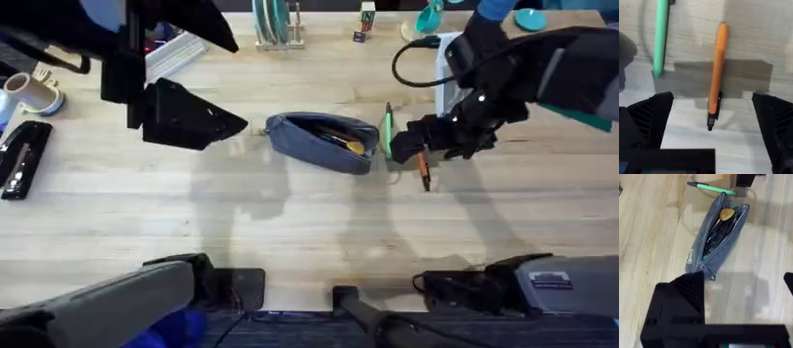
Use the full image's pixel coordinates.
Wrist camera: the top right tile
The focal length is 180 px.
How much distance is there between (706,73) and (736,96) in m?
0.05

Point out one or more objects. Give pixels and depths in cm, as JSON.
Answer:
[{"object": "thin orange pen", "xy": [718, 72], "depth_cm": 20.0}]

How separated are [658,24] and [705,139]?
176mm

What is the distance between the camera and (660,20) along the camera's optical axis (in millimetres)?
176

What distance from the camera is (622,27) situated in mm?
191

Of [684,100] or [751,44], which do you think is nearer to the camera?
[751,44]

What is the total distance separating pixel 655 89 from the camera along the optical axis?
0.752ft

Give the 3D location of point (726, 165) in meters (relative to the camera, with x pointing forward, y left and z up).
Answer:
(0.301, -0.035, -0.133)

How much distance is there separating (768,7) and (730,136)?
18.1cm

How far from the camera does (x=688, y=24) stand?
0.602ft

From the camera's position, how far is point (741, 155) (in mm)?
285

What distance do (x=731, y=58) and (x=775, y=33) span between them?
0.170 ft

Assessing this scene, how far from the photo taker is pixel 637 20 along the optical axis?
18.6 centimetres

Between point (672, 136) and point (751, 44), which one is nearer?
point (751, 44)

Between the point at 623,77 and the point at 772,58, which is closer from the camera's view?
the point at 772,58

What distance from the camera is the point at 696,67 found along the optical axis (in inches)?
8.20

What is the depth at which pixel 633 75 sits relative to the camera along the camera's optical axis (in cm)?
22.1

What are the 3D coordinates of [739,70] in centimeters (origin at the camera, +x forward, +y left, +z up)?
(20.6, -3.9, 1.9)
